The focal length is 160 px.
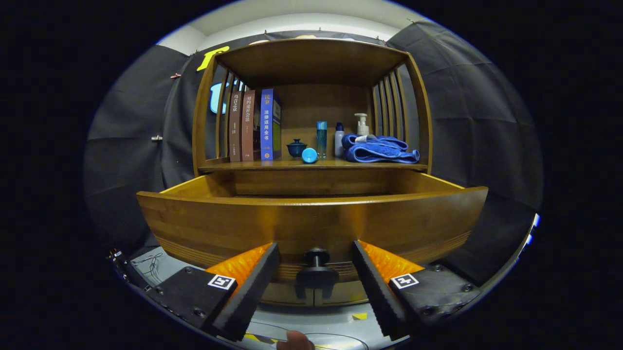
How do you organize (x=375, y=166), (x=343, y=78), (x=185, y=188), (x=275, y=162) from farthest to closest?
1. (x=343, y=78)
2. (x=275, y=162)
3. (x=375, y=166)
4. (x=185, y=188)

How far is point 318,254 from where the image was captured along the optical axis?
0.136 meters

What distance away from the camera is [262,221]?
0.133 metres

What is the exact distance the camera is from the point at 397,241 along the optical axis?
14.3cm

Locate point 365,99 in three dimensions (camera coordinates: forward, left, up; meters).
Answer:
(0.574, -0.210, 0.399)

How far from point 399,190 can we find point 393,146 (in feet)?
0.444

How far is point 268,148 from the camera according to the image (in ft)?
1.531

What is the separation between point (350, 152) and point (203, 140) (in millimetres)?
352

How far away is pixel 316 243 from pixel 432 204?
0.130 metres

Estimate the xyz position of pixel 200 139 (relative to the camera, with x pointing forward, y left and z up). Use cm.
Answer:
(28.8, 26.9, 11.3)

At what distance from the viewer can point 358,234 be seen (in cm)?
13.8

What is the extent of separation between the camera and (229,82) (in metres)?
0.367

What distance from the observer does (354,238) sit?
0.457 ft

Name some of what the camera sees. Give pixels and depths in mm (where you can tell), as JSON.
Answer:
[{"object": "small dark blue lidded pot", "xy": [296, 148], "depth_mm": 511}, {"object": "wooden roof", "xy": [311, 58]}, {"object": "folded blue towel", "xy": [377, 148], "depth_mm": 337}, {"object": "wooden drawer", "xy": [311, 221], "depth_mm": 134}, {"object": "pump bottle", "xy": [362, 125], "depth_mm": 522}, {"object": "countertop", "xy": [292, 166], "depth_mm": 294}]

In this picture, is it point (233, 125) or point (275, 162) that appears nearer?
point (275, 162)

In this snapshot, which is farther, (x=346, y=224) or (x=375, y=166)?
(x=375, y=166)

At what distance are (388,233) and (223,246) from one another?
17.5cm

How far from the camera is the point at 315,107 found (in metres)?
0.579
